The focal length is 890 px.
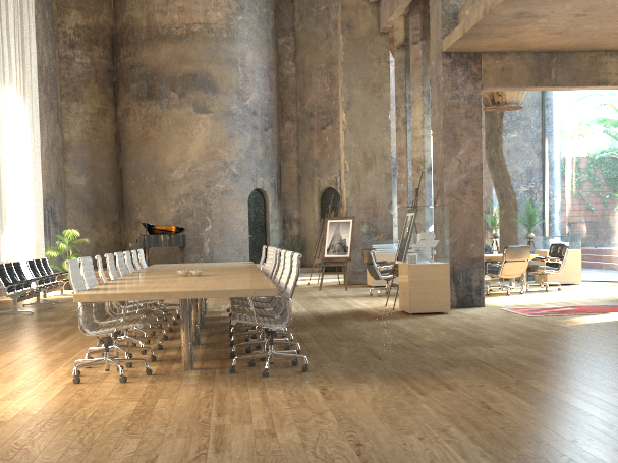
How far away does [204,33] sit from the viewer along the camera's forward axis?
26620 millimetres

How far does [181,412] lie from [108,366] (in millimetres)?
1824

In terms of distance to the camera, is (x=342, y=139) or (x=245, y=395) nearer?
(x=245, y=395)

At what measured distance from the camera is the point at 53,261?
24.2 meters

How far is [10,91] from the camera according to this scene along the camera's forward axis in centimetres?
1955

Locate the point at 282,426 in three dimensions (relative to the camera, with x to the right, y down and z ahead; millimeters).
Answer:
(-163, 1207, 5456)

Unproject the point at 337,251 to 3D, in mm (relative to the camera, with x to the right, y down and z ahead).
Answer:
(599, 436, 18735)

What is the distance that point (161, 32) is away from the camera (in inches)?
1050

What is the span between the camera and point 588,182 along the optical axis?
116 ft

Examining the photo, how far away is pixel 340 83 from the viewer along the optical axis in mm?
20749

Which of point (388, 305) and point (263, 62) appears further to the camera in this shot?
point (263, 62)

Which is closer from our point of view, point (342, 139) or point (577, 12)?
point (577, 12)

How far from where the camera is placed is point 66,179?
2650 cm

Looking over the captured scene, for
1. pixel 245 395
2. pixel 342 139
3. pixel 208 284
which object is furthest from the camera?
pixel 342 139

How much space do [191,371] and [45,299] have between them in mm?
10104

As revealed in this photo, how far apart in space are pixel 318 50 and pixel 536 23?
53.7ft

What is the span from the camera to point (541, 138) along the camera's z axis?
801 inches

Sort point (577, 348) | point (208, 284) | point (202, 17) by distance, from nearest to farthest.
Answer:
1. point (208, 284)
2. point (577, 348)
3. point (202, 17)

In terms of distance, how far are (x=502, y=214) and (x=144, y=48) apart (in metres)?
12.1

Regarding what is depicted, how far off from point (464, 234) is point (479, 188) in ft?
2.38

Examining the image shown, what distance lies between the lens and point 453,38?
12.9 meters

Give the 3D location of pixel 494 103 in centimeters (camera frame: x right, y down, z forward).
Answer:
(375, -258, 1827)

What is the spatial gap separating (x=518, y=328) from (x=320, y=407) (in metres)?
5.16
